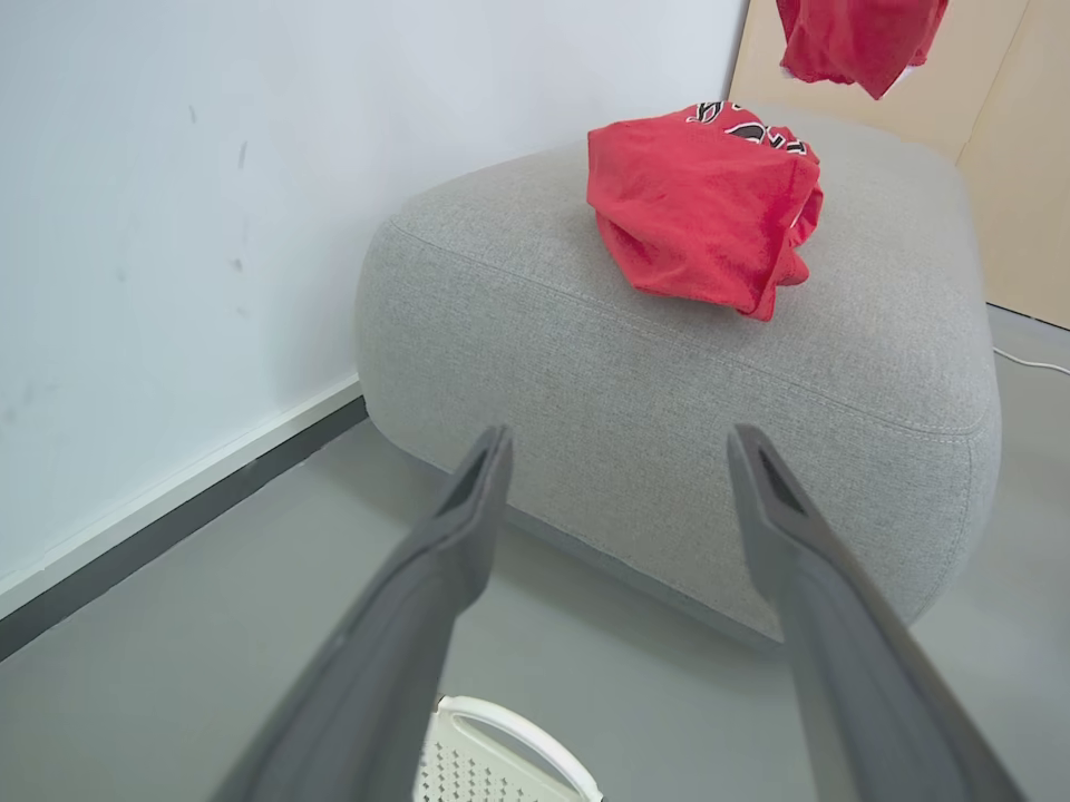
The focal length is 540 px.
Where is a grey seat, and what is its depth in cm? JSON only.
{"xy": [625, 380], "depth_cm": 38.8}
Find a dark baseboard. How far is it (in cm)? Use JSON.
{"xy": [125, 545], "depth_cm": 45.8}
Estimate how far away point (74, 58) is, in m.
0.319
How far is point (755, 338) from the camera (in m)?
0.373
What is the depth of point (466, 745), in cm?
34.0
